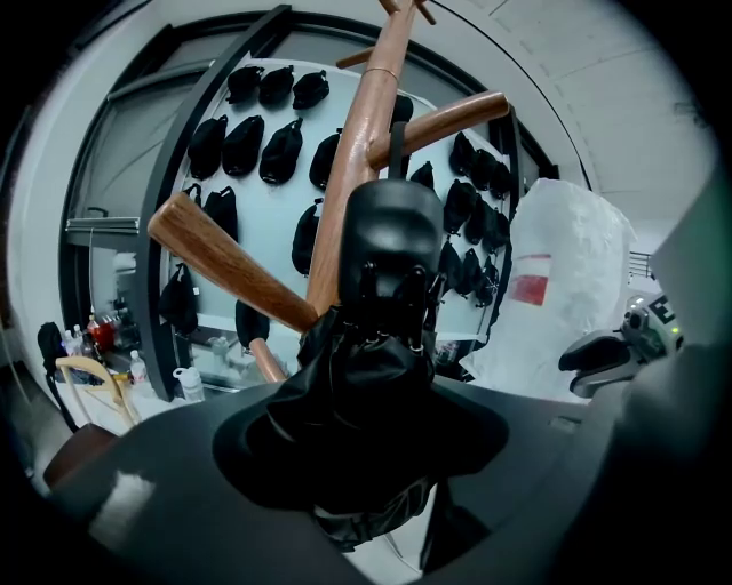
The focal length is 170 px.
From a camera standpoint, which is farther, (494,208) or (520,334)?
(494,208)

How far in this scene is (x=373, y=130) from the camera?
0.281ft

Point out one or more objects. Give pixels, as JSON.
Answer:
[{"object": "black bag", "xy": [378, 366]}, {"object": "short peg", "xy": [442, 118]}]

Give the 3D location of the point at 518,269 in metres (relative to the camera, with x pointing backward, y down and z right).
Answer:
(-0.303, -0.049, 0.331)

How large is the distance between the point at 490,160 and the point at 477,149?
13.6 centimetres

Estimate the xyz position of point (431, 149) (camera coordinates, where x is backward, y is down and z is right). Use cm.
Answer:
(-66.1, -68.7, 31.4)

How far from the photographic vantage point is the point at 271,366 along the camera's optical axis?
0.494ft

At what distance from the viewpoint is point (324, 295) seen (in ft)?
0.334

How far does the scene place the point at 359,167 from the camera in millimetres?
90

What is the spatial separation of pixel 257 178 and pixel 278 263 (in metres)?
0.328

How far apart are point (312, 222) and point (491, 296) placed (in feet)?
3.296

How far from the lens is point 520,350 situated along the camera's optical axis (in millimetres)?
264

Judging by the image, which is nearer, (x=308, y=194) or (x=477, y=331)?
(x=308, y=194)

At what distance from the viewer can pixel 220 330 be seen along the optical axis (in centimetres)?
67.1

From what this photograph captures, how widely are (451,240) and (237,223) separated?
905mm

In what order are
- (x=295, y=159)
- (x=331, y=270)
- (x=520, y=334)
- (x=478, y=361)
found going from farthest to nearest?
(x=295, y=159), (x=478, y=361), (x=520, y=334), (x=331, y=270)

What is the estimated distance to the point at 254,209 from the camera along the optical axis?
52.1 cm

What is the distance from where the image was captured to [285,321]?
8.4 centimetres
